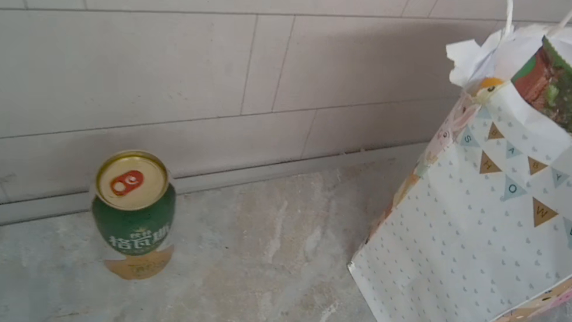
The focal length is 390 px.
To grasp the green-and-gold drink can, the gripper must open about 6 cm.
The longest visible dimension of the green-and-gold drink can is 12 cm.
